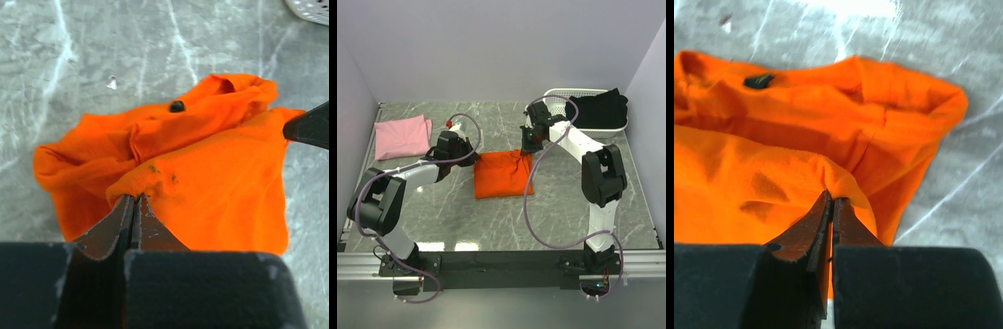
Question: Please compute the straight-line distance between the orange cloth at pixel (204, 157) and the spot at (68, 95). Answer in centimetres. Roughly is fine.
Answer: 11 cm

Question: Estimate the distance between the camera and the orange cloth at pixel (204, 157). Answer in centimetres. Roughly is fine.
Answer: 19 cm

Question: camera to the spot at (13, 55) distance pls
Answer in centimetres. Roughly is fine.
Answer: 18 cm

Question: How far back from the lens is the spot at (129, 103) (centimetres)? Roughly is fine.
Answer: 23 cm

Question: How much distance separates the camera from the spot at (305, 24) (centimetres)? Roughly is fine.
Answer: 39 cm

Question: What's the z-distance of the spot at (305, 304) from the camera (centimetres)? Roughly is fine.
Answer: 39 cm

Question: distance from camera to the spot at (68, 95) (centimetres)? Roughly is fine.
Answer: 20 cm

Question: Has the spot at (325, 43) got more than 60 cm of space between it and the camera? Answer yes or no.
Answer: no

